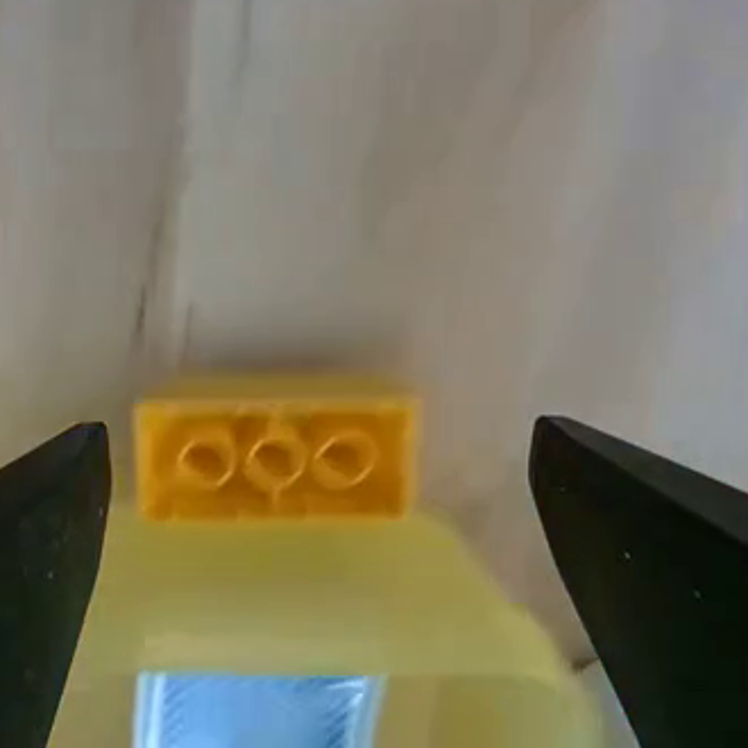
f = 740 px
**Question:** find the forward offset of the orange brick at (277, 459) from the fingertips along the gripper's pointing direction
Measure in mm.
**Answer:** 55 mm

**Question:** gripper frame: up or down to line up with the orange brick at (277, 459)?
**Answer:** down

